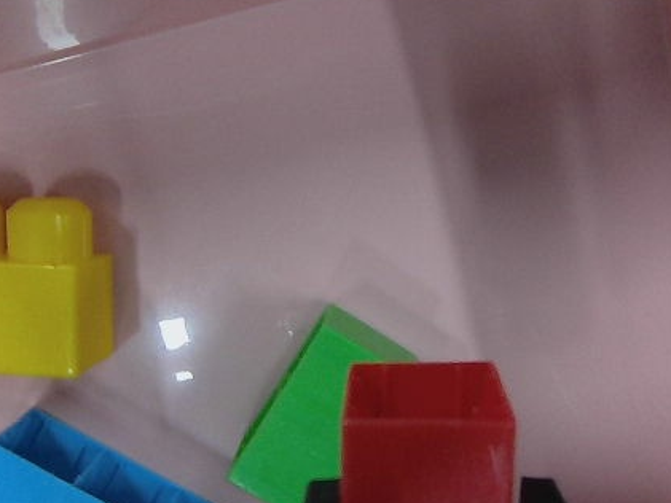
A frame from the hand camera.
Operator: What's the depth to the spot at (392, 136)?
Robot: 0.262 meters
Operator: Calculate the distance from the spot at (156, 411) to the spot at (392, 136).
Robot: 0.136 meters
Operator: What's the depth of the spot at (362, 335) in this frame?
Robot: 0.256 meters
Operator: Estimate depth: the spot at (644, 312).
Robot: 0.265 meters
Operator: Does the spot at (139, 370) lie beyond 0.4 meters of the camera?
Robot: No
Operator: What's the camera's distance to the spot at (156, 411)?
Robot: 0.283 meters
Operator: If I'm looking through this camera, how far away is the spot at (643, 390)?
Robot: 0.269 meters
